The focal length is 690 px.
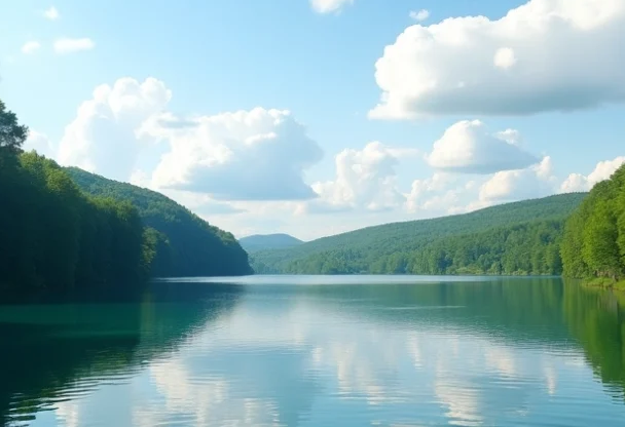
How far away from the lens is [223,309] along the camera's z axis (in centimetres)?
4666

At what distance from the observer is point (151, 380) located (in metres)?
17.5

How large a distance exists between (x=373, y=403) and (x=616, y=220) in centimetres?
7017

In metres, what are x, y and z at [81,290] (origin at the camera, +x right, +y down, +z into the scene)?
(-25.09, 8.51, 76.98)

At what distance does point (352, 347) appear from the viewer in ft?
80.8

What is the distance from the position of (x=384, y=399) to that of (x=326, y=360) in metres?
6.43

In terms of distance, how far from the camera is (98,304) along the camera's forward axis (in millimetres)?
51933

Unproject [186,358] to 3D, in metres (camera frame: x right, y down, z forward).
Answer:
(-3.86, 4.50, 21.60)

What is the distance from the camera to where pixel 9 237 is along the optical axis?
72339mm

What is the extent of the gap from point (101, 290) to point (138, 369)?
60.6 metres

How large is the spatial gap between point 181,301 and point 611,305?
1305 inches

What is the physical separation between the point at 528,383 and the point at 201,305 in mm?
37411

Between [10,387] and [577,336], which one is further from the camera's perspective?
[577,336]

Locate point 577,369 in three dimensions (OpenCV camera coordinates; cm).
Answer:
(720, 423, 1843)

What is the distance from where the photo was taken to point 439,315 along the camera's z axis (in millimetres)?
39445

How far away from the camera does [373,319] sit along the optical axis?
1470 inches

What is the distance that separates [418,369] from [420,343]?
6.34 m

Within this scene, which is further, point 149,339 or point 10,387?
point 149,339

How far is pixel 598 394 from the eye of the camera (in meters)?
14.8

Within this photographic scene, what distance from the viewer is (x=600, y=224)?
7649 centimetres
